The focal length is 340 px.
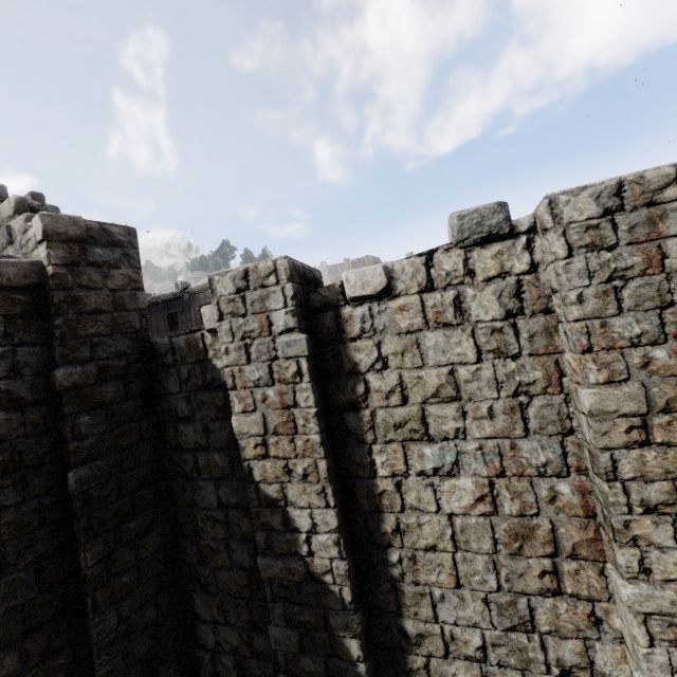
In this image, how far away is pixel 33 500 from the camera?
180 inches

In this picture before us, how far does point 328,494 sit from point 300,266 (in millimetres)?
3099

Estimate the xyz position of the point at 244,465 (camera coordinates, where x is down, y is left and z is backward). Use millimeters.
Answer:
(1789, 1314, -4750)

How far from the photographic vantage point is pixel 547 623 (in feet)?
13.2

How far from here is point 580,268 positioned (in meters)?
3.44

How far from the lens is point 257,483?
470cm

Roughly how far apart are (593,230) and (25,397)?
720cm

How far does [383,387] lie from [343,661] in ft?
11.8

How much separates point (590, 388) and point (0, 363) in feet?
23.3

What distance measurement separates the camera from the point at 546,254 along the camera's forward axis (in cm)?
378

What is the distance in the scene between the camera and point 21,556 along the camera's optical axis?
173 inches

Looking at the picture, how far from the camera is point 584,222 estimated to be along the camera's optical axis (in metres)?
3.41

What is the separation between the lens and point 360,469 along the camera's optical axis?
4.64 meters

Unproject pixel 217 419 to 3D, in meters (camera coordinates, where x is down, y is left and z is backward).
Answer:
(1.28, 1.91, -5.35)

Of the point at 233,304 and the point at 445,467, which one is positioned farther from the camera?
the point at 233,304

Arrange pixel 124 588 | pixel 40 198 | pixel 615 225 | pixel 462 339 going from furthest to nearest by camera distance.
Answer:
pixel 40 198 → pixel 124 588 → pixel 462 339 → pixel 615 225

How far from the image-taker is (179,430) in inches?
220

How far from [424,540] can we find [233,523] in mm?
2943

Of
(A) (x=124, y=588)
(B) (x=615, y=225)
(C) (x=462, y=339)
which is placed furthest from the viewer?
(A) (x=124, y=588)

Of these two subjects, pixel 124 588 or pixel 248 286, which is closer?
pixel 248 286

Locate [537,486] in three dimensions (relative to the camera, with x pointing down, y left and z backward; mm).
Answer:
(1739, -2349, -3988)

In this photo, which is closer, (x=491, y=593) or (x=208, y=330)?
(x=491, y=593)

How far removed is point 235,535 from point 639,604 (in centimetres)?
504
